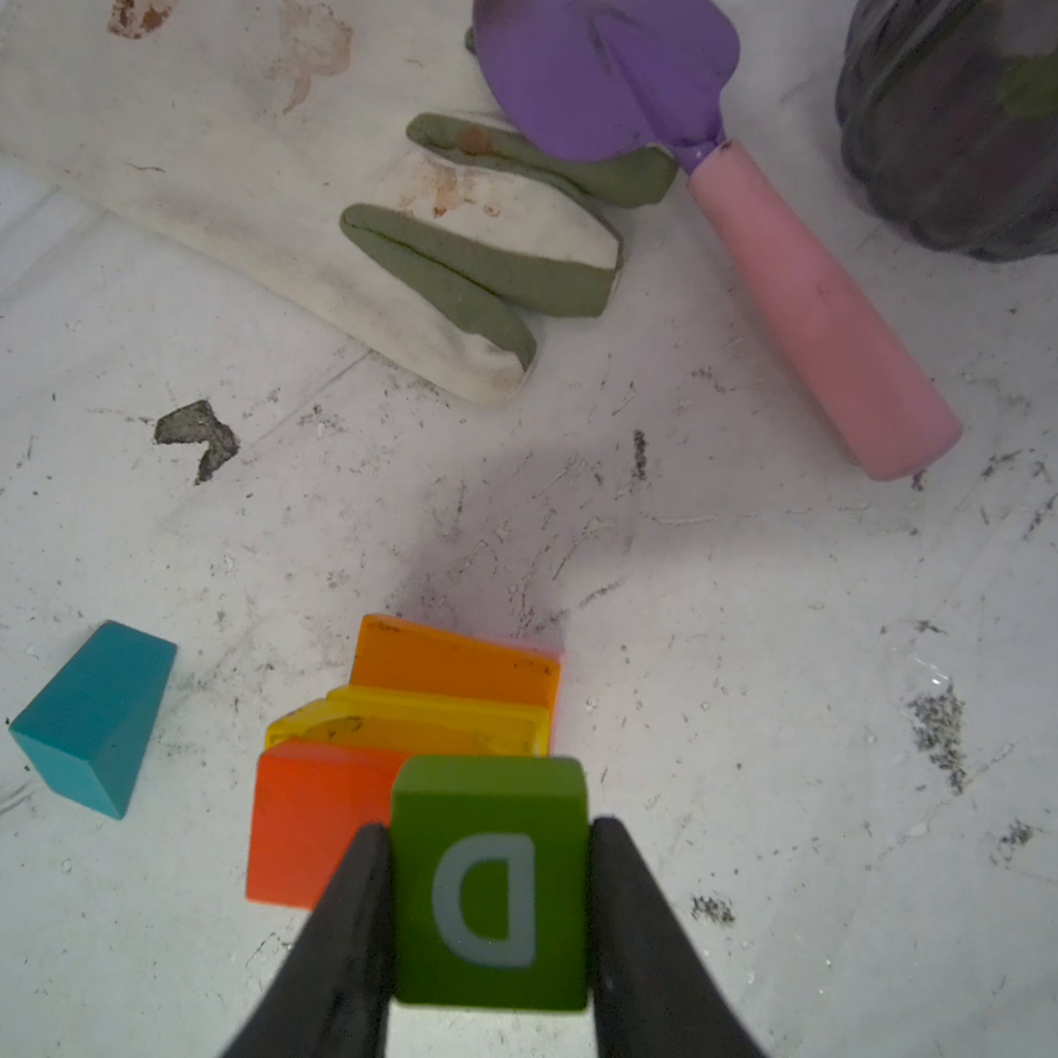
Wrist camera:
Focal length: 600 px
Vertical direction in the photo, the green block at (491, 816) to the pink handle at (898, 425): up.
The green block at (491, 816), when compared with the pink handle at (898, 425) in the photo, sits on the left.
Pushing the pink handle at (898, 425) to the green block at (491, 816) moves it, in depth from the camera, closer
